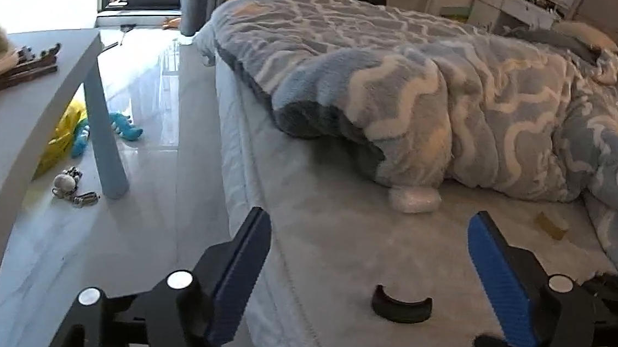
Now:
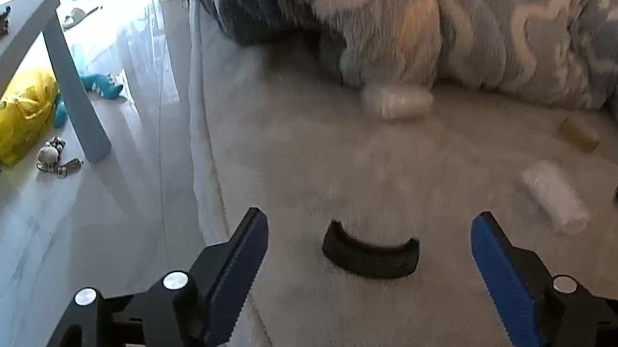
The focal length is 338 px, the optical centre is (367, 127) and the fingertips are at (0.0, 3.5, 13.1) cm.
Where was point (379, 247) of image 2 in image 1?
[405, 303]
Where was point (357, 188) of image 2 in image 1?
[387, 262]
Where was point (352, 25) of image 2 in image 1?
[391, 147]
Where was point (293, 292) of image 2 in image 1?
[347, 329]
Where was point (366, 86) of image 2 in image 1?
[393, 187]
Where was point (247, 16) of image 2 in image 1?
[306, 123]
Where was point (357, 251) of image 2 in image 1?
[391, 305]
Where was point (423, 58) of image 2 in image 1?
[436, 169]
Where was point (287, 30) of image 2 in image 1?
[334, 137]
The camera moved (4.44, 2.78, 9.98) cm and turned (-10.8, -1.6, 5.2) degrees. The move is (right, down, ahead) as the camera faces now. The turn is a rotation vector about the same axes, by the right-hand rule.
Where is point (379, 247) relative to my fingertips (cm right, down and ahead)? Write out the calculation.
In image 1: (405, 303)
Lens distortion: too large to triangulate
Depth ≈ 18.5 cm
Right of the camera ≈ 0.7 cm
Down from the camera ≈ 6.9 cm
From the fingertips = (right, down, depth) − fingertips = (0.7, 6.9, 18.5) − (0.0, 3.5, 13.1) = (0.7, 3.4, 5.4) cm
If I closed now, would that point be between the fingertips? no
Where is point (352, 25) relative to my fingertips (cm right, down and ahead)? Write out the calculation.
In image 1: (391, 147)
Lens distortion: too large to triangulate
Depth ≈ 23.6 cm
Right of the camera ≈ -1.1 cm
Down from the camera ≈ -7.4 cm
From the fingertips = (right, down, depth) − fingertips = (-1.1, -7.4, 23.6) − (0.0, 3.5, 13.1) = (-1.1, -10.9, 10.5) cm
If I closed now, would that point be between the fingertips? no
